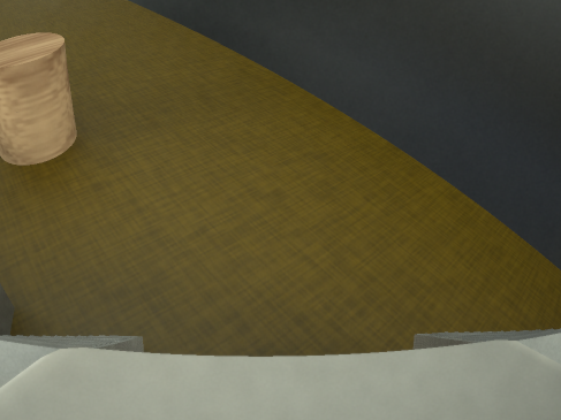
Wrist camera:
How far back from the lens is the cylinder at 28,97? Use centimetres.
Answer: 16.4
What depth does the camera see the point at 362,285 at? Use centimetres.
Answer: 16.8
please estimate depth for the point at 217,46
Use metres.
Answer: 0.345
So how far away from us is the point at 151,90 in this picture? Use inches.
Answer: 10.5
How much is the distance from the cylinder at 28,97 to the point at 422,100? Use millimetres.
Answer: 371
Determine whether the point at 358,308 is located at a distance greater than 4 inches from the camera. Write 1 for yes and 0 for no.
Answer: 1
